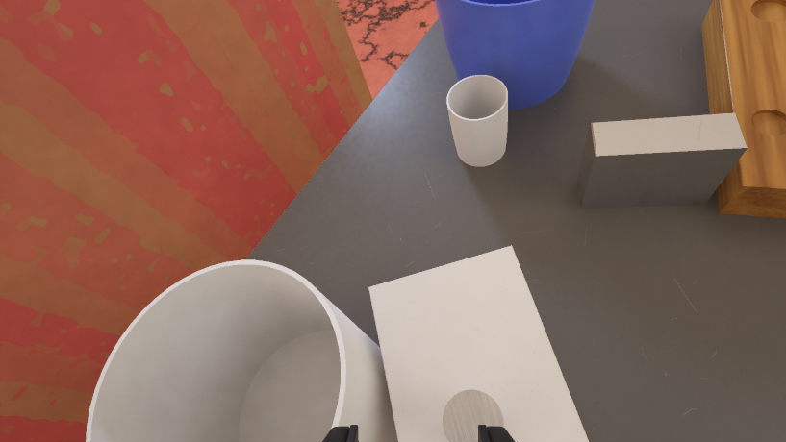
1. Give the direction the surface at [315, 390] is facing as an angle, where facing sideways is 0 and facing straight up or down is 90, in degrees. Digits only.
90
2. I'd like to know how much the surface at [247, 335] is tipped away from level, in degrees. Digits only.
90
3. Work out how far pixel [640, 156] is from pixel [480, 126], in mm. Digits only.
98
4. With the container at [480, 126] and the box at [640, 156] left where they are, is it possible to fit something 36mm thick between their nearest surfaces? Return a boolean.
true
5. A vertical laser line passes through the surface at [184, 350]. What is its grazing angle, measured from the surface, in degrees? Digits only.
0
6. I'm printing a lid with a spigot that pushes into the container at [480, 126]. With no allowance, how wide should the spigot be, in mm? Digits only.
39
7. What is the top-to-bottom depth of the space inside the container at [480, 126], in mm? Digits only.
46
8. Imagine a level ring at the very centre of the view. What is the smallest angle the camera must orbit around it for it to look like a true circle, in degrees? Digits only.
32
